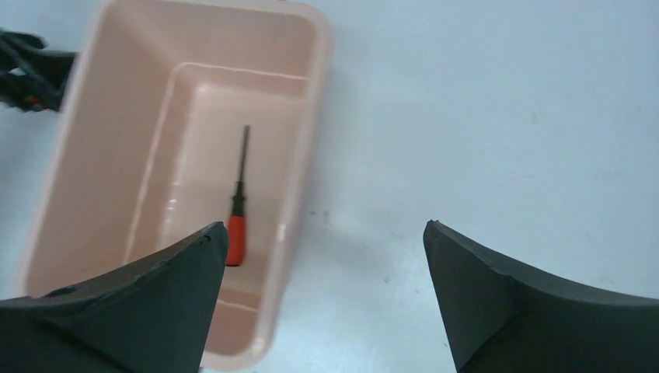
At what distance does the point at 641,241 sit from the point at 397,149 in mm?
276

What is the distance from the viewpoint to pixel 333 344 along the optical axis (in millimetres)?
369

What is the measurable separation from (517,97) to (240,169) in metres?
0.339

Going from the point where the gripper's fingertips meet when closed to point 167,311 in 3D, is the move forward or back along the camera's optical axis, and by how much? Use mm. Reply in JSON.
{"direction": "back", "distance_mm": 54}

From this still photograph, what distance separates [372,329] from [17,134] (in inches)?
20.38

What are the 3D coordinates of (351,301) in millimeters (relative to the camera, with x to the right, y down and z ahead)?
(24, 125, 373)

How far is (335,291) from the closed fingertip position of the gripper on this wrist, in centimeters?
24.7

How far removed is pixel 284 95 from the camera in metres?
0.405

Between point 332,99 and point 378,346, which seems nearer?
point 378,346

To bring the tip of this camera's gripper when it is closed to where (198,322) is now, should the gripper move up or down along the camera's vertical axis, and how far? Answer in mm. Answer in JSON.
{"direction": "down", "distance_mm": 28}

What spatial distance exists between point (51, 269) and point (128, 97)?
0.564 ft

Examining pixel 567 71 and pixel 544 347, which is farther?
pixel 567 71

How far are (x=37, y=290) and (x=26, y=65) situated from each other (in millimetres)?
222

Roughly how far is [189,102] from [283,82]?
0.126 metres

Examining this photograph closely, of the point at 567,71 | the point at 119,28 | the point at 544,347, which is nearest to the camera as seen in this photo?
the point at 544,347

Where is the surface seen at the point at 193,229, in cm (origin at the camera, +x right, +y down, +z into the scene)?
(-16.3, 4.8, 39.9)

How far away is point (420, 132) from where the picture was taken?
39.5 cm

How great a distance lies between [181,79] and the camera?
402mm

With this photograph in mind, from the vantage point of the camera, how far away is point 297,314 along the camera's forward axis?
37.7 cm

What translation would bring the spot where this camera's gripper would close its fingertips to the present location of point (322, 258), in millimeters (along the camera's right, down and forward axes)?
(-8, 61, 234)

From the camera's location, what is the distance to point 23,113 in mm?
442

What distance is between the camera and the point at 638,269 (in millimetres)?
350

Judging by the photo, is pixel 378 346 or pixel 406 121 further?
pixel 406 121

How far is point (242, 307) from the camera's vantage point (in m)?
0.369

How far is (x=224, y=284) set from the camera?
0.383 m

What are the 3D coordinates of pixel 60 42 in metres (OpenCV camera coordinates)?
(-0.375, -0.205, 0.462)

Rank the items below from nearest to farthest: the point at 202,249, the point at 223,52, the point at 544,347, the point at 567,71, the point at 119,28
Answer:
the point at 544,347
the point at 202,249
the point at 119,28
the point at 223,52
the point at 567,71
